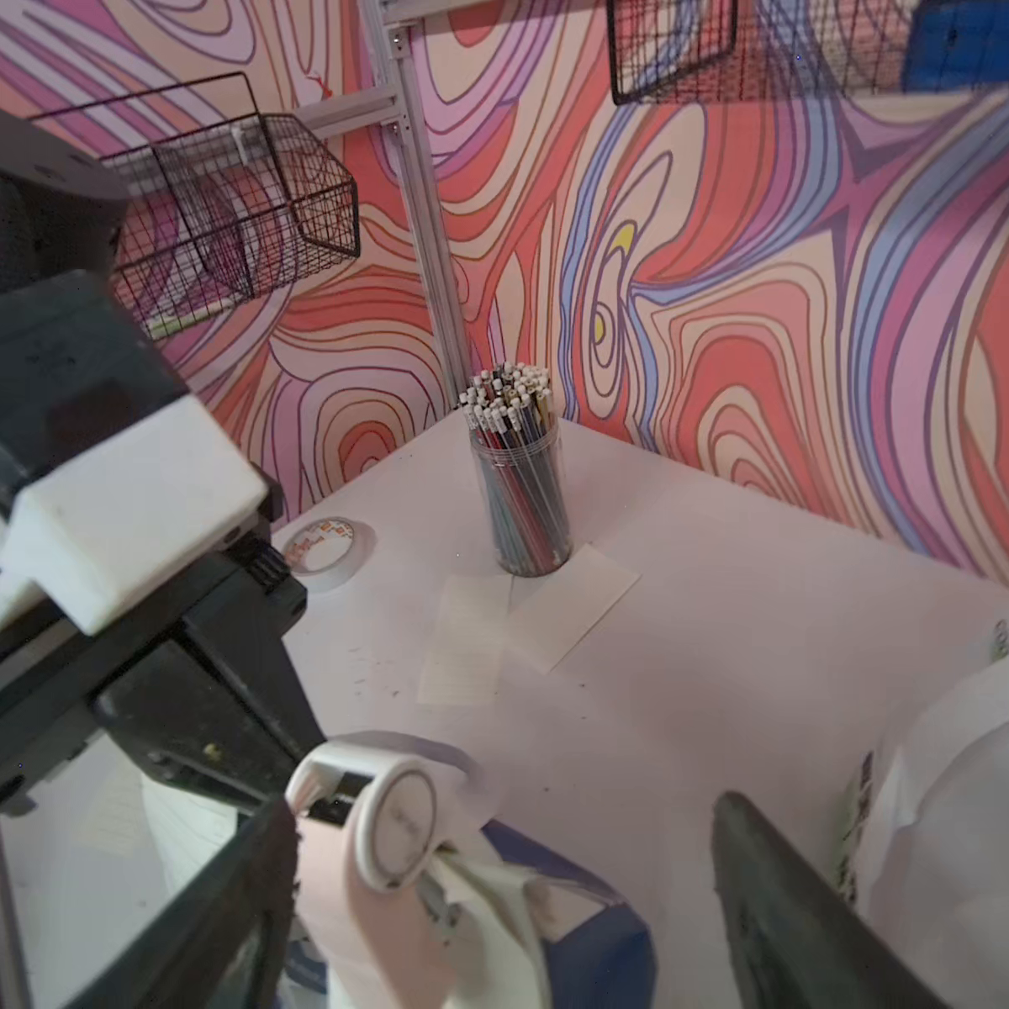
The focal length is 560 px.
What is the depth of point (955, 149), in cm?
39.9
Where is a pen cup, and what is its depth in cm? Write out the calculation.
Position in the image: (516, 471)
Endpoints: (488, 509), (563, 497)
Span in pixels = sqrt((563 - 488)**2 + (509 - 497)**2) = 76 px
True span ~ 7.2 cm
Depth = focal length * true span / span in pixels = 560 * 7.2 / 76 = 53.1 cm
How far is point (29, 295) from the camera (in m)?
0.089
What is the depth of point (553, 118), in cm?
59.3
